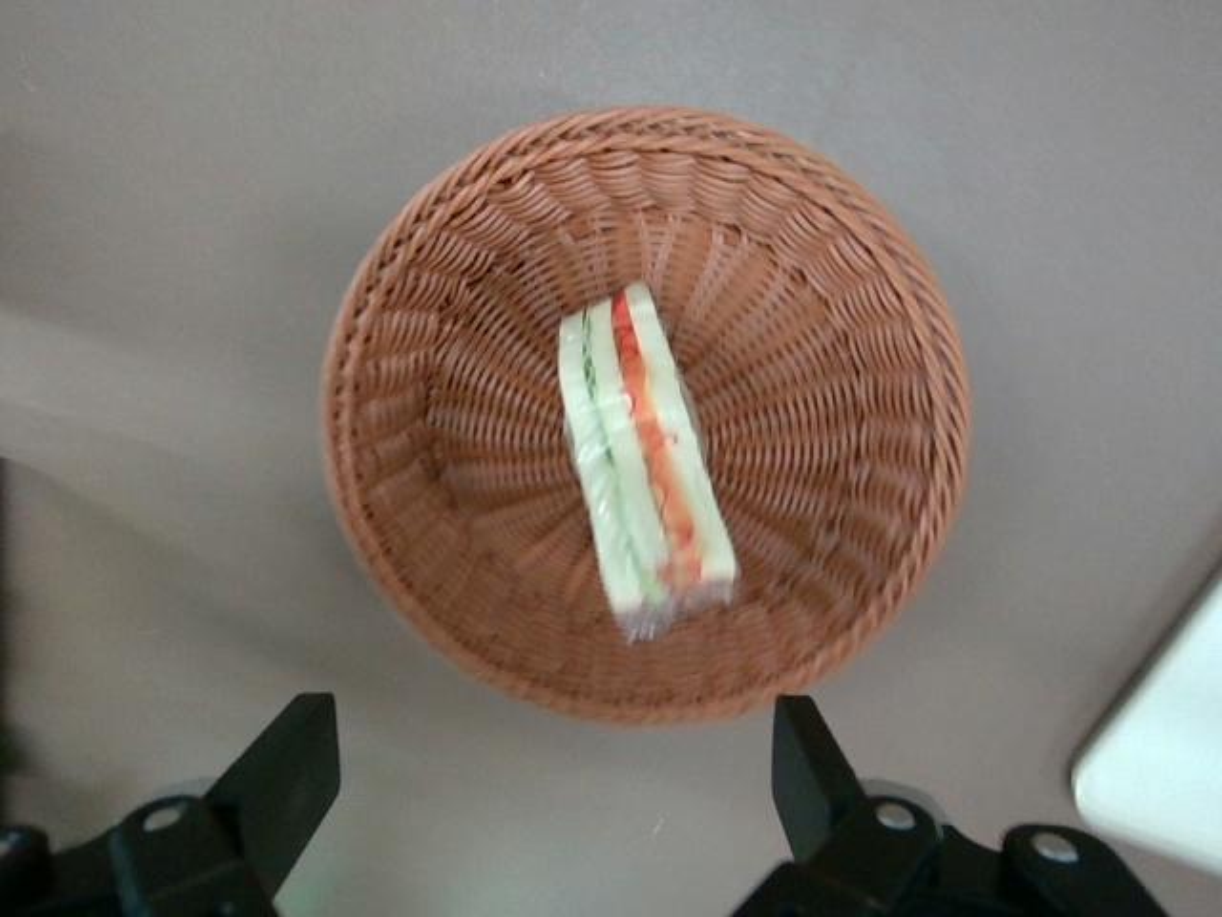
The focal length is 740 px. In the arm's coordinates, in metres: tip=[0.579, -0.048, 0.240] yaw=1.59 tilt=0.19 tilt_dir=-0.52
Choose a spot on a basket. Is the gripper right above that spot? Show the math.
Basket: at (799, 304)
Where the gripper would land: (615, 495)
Gap right in the picture ≈ 0.079 m
Gap up in the picture ≈ 0.062 m
Picture right, in the arm's axes = (cos(yaw), sin(yaw)) = (cos(1.59), sin(1.59)) = (-0.019, 1.000)
Picture up, in the arm's axes = (-sin(yaw), cos(yaw)) = (-1.000, -0.019)
Move = gap right * picture right + gap up * picture up = 0.079 * (-0.019, 1.000) + 0.062 * (-1.000, -0.019) = (-0.064, 0.078) m
Goal = tip + move = (0.579, -0.048) + (-0.064, 0.078) = (0.515, 0.030) m
Distance to move = sqrt((-0.064)^2 + 0.078^2) = 0.101 m
Lined up (within 0.02 m)? 0.101 >= 0.02, so no
